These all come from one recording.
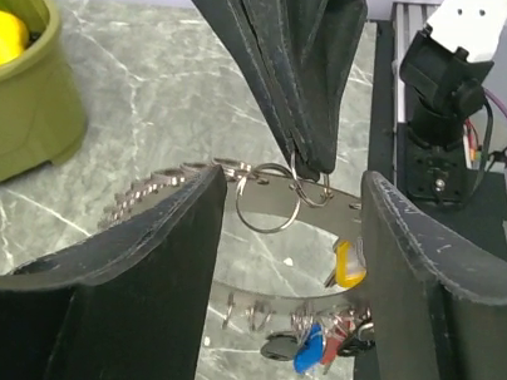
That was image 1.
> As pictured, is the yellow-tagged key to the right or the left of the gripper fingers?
right
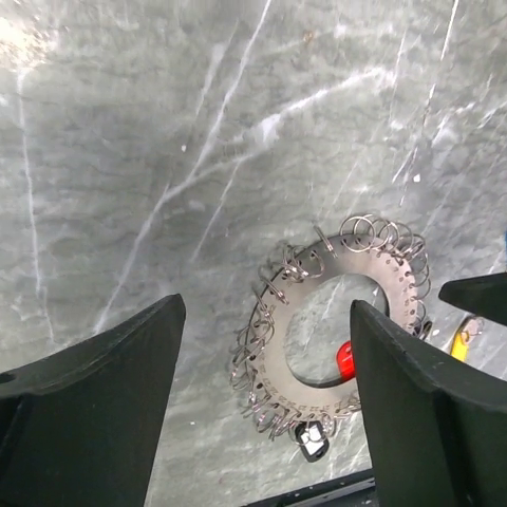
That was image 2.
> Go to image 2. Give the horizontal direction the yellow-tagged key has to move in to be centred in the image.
left
